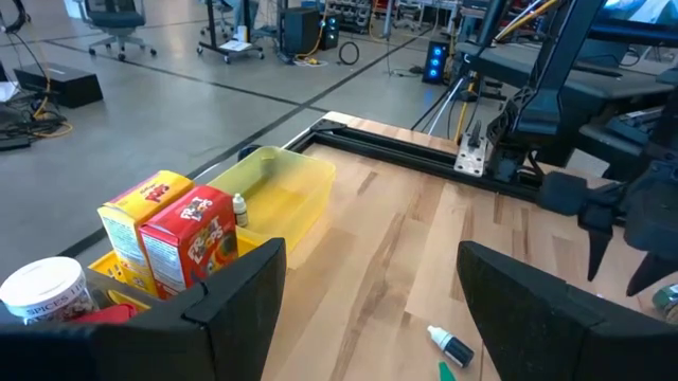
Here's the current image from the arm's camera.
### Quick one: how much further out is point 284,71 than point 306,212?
Looks like 351.6 centimetres.

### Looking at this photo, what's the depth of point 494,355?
8.7 centimetres.

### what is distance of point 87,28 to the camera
It's roughly 457.6 centimetres from the lens.

